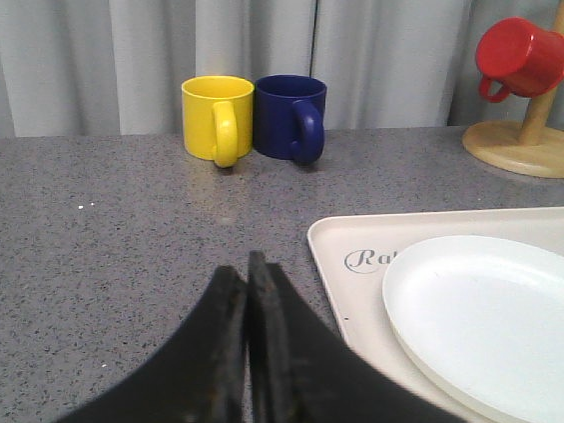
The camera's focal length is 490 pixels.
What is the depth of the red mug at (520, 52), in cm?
52.2
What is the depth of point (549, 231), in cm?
46.9
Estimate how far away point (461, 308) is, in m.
0.38
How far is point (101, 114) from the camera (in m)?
0.68
